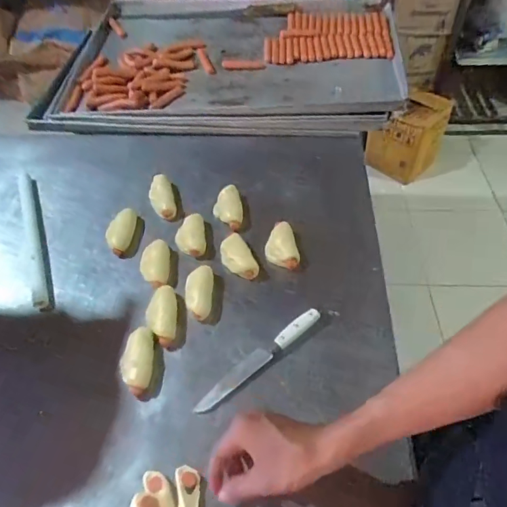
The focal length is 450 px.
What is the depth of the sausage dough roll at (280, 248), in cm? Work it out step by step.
Edges: (282, 221), (282, 267)
Actual size across the view ~ 7.5 cm
Size in pixels = 267 - 221 = 46 px
Depth = focal length * actual size / size in pixels = 450 * 7.5 / 46 = 73.4 cm
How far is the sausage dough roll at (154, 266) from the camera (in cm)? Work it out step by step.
Edges: (155, 239), (155, 287)
Actual size across the view ~ 7.4 cm
Size in pixels = 287 - 239 = 48 px
Depth = focal length * actual size / size in pixels = 450 * 7.4 / 48 = 69.4 cm
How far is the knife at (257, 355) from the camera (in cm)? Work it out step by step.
Edges: (193, 413), (316, 310)
Actual size across the view ~ 21.4 cm
Size in pixels = sqrt((316 - 193)**2 + (413 - 310)**2) = 160 px
Depth = focal length * actual size / size in pixels = 450 * 21.4 / 160 = 60.2 cm
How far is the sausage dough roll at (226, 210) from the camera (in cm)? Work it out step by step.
Edges: (233, 184), (233, 230)
Actual size across the view ~ 7.9 cm
Size in pixels = 230 - 184 = 46 px
Depth = focal length * actual size / size in pixels = 450 * 7.9 / 46 = 77.3 cm
